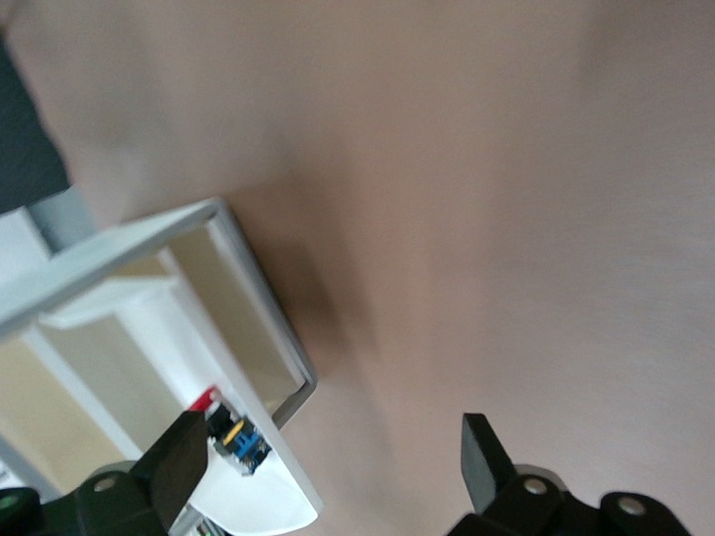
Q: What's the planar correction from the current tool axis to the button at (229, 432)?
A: Left: 101 mm, down: 89 mm.
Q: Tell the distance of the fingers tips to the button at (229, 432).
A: Approx. 234 mm.
